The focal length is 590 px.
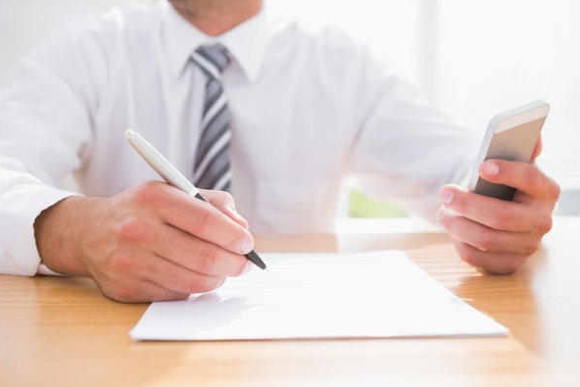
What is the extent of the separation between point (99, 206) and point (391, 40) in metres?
2.03

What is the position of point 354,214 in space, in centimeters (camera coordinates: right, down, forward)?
(42, 14, 386)

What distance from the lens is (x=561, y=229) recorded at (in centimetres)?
114

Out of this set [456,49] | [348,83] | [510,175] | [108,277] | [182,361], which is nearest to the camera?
[182,361]

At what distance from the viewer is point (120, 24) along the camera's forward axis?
135cm

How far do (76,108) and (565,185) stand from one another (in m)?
2.25

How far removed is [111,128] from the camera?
1.29 m

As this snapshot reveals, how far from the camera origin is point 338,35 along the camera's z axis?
1.46 metres

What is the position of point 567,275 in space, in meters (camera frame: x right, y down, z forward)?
(0.37, 0.11, 0.77)

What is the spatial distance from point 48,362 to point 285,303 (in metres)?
0.24

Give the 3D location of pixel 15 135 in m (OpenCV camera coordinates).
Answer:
(-0.49, -0.10, 1.05)

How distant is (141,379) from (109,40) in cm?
106

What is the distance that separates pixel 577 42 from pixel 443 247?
6.86 feet

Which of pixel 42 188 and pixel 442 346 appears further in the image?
pixel 42 188

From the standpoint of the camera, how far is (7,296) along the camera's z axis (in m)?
0.65

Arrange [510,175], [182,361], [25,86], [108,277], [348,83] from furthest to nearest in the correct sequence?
[348,83] > [25,86] > [510,175] > [108,277] > [182,361]

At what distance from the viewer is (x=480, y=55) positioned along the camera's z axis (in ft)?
8.23

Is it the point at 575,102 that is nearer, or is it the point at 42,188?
the point at 42,188

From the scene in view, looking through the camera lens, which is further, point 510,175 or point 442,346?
point 510,175

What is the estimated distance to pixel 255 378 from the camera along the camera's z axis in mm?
424

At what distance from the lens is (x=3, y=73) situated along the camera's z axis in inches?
71.0

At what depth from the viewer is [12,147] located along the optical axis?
3.35ft

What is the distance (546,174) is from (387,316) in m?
0.35
